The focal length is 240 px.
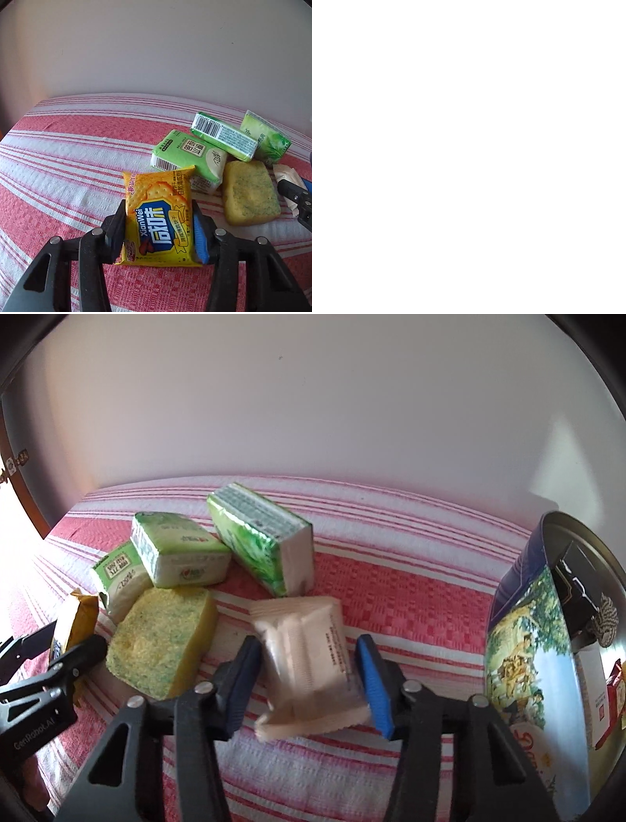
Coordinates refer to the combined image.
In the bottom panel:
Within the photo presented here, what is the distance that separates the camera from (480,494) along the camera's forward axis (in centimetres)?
19.8

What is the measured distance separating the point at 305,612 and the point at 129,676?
0.100 m

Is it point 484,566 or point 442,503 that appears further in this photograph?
point 442,503

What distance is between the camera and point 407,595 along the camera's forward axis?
14.3cm

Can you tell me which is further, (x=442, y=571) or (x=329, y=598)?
(x=442, y=571)

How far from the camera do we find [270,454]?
0.240 meters

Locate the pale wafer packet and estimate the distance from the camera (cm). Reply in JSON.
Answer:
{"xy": [309, 666], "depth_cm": 9.8}

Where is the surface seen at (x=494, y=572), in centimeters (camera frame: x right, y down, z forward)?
(15.4, -0.7, 15.3)

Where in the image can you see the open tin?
(548,646)

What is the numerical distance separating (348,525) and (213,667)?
0.469ft

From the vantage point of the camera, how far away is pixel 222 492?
0.132 m

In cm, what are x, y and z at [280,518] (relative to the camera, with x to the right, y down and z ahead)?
(-1.3, -3.0, 11.1)

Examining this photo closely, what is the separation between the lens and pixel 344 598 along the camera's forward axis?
0.474 ft

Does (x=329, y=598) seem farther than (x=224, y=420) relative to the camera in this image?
No

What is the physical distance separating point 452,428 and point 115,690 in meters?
0.339

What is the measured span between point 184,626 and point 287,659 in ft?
0.183

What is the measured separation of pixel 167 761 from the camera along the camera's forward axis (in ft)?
0.264

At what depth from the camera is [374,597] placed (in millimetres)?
144

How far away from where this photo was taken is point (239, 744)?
9.2cm
